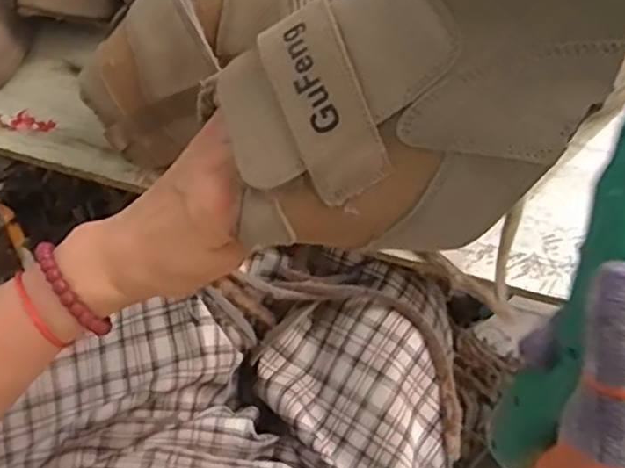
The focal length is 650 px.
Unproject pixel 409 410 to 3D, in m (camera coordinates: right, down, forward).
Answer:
(0.073, 0.138, 0.523)

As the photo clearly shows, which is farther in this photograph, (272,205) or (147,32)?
(147,32)

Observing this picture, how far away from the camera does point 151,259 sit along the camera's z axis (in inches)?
13.02

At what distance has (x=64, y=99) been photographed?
1.910 feet

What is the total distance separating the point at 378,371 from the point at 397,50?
1.020ft

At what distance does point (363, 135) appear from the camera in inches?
11.26

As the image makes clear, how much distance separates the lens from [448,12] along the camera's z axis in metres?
0.279

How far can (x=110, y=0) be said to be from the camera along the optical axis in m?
0.569

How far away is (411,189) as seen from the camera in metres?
0.297

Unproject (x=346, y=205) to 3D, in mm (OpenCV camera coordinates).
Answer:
(14, -13, 300)

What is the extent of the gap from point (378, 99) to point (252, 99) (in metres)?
0.062

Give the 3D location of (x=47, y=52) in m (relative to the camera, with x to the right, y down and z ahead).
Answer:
(-0.258, -0.176, 0.601)

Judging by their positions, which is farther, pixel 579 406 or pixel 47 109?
pixel 47 109

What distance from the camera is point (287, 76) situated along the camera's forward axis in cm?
30.1

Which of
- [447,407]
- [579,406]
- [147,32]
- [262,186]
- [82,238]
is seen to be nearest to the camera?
[579,406]

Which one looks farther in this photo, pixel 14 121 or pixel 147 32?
pixel 14 121

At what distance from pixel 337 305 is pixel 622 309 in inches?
13.52

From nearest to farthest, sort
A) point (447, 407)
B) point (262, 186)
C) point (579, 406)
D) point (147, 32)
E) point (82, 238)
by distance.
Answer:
point (579, 406) < point (262, 186) < point (82, 238) < point (147, 32) < point (447, 407)

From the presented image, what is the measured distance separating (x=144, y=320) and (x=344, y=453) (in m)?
0.190

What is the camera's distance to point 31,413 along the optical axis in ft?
1.624

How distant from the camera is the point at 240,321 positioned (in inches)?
21.48

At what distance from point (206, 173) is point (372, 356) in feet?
0.904

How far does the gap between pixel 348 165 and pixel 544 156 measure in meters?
0.081
